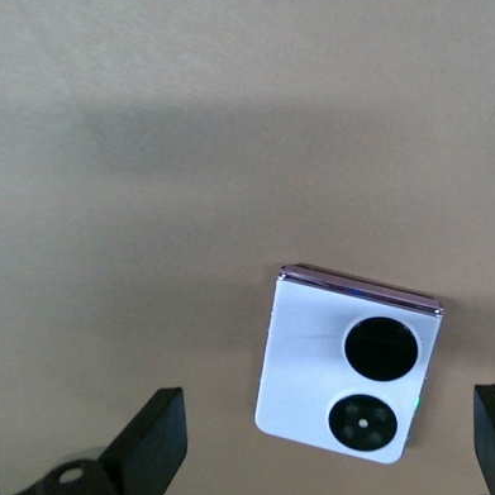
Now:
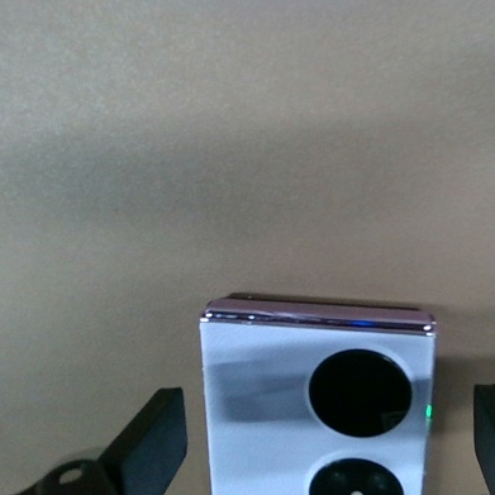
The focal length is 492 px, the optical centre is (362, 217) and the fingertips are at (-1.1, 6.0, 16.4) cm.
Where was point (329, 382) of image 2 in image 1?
[360, 337]
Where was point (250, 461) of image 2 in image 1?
[291, 385]
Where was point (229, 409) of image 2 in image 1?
[285, 345]
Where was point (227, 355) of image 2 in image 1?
[292, 306]
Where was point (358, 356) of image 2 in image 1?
[385, 322]
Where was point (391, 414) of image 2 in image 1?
[400, 367]
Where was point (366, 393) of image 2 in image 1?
[385, 349]
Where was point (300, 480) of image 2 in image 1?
[324, 405]
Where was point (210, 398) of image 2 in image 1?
[273, 334]
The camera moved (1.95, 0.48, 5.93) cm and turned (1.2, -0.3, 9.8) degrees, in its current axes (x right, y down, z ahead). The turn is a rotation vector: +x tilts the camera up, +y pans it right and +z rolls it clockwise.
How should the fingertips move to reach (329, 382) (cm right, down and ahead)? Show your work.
Same point in image 1: (360, 337)
Lens distortion: small
With the camera's turn undone = (360, 337) rotated by (-1.2, 0.3, -9.8) degrees = (384, 346)
Shift in x = 384 − 329 = 55 px
Pixels from centre = 384 − 362 = 22 px
Depth = (focal length × move right − pixels from centre × move ahead) / shift = (492 × 1.95 − 22 × 5.93) / 55 = (959.4 − 130.46) / 55 = 828.94 / 55 = 15.1 cm
Right of the camera = (x − centre x) × depth / focal length = (329 − 362) × 15.1 / 492 = -1.0 cm
Down from the camera = (y − centre y) × depth / focal length = (382 − 217) × 15.1 / 492 = 5.1 cm
From the fingertips = (right, down, depth) − fingertips = (-1.0, 5.1, 15.1) − (-1.1, 6.0, 16.4) = (0.1, -0.9, -1.3) cm
If I closed now, would that point be between the fingertips? maybe
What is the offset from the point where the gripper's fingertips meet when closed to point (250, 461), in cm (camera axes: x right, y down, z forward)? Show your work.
Same point in image 1: (291, 385)
Lens distortion: small
With the camera's turn undone = (291, 385) rotated by (-1.2, 0.3, -9.8) degrees = (324, 406)
Shift in x = 324 − 250 = 74 px
Pixels from centre = 324 − 362 = -38 px
Depth = (focal length × move right − pixels from centre × move ahead) / shift = (492 × 1.95 − (-38) × 5.93) / 74 = (959.4 − (-225.34)) / 74 = 1184.74 / 74 = 16.0 cm
Right of the camera = (x − centre x) × depth / focal length = (250 − 362) × 16.0 / 492 = -3.6 cm
Down from the camera = (y − centre y) × depth / focal length = (461 − 217) × 16.0 / 492 = 7.9 cm
From the fingertips = (right, down, depth) − fingertips = (-3.6, 7.9, 16.0) − (-1.1, 6.0, 16.4) = (-2.5, 1.9, -0.4) cm
If I closed now, would that point be between the fingertips? no
